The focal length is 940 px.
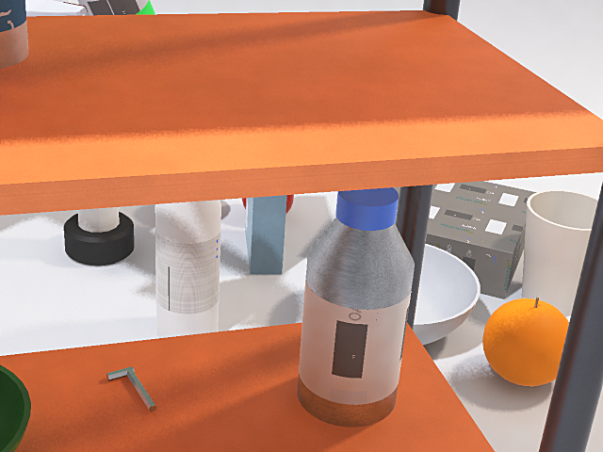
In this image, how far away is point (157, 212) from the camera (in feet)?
2.77

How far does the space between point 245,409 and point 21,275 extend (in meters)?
0.56

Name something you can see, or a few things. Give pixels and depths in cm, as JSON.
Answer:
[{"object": "bottle", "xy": [355, 312], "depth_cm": 46.3}, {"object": "hex key", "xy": [136, 383], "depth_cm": 51.1}, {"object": "cup", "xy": [556, 246], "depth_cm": 94.2}]

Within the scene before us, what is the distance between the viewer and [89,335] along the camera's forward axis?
0.90 meters

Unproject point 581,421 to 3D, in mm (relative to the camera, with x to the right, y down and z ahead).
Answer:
(120, 84, 403)

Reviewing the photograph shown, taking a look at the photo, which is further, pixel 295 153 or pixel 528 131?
pixel 528 131

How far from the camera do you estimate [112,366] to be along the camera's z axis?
53.0 centimetres

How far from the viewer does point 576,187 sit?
1.28 metres

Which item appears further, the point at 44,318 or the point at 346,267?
the point at 44,318

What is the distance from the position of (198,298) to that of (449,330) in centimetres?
23.8

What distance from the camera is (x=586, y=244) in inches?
36.82

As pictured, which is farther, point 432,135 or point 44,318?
point 44,318

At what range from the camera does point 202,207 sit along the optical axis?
83.3cm

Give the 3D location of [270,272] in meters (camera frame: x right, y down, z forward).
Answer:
(-0.033, 0.051, 1.024)

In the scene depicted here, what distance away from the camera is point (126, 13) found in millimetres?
619

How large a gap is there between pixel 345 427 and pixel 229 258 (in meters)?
0.57

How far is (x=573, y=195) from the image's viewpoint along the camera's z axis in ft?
3.29

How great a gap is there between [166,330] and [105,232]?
0.573 feet
